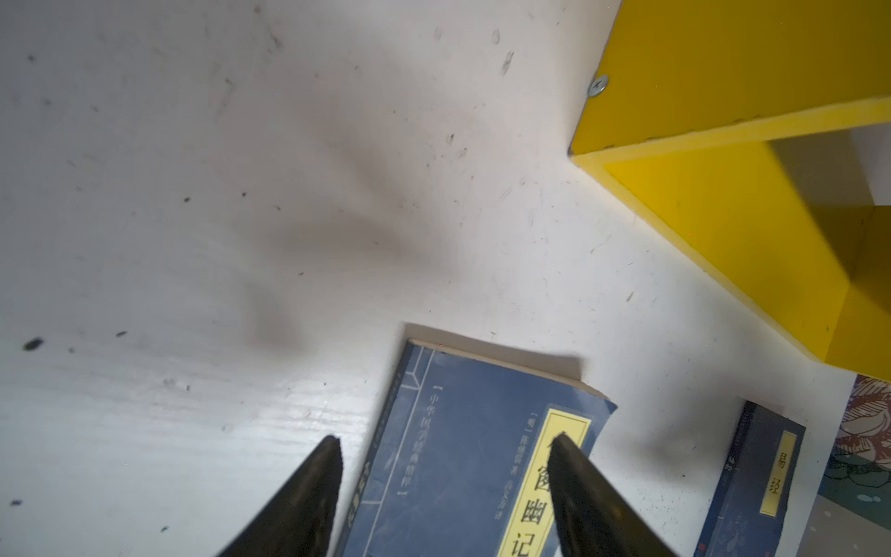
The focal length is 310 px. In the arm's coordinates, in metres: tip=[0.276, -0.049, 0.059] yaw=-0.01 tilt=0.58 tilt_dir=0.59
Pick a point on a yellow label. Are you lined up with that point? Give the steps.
Yellow label: pixel (538, 492)
Going straight down, the gripper lands at: (384, 376)
Offset right in the image ≈ 0.082 m
Offset up in the image ≈ -0.078 m
Image right, in the arm's axes = (cos(yaw), sin(yaw)) = (cos(-0.01), sin(-0.01)) = (1.000, -0.010)
Image up, in the arm's axes = (-sin(yaw), cos(yaw)) = (0.010, 1.000)
Move = offset right × image right + offset up × image up = 0.082 × (1.000, -0.010) + (-0.078) × (0.010, 1.000) = (0.081, -0.079) m
Target = tip + move = (0.276, -0.049) + (0.081, -0.079) = (0.357, -0.128) m
Distance to move = √(0.081² + (-0.079)²) = 0.113 m
Lined up (within 0.02 m)? 0.113 ≥ 0.02, so no
